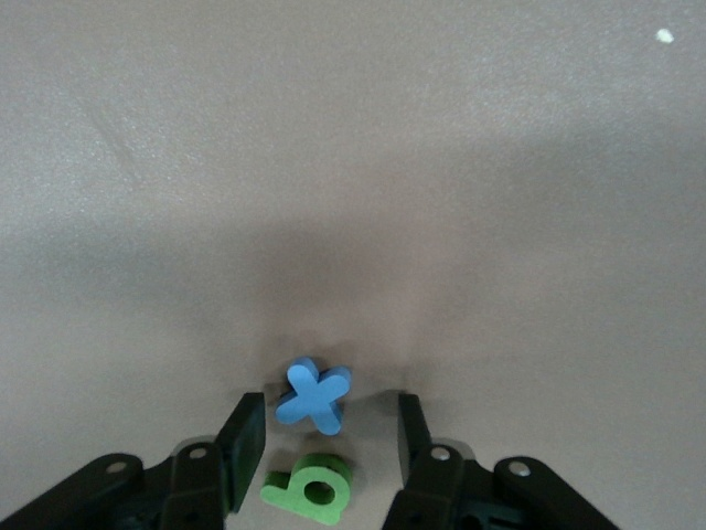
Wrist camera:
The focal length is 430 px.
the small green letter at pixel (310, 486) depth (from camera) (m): 0.17
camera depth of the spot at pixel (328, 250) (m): 0.15
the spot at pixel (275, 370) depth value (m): 0.16
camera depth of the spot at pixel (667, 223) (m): 0.14
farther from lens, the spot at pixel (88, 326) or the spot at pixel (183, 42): spot at pixel (88, 326)
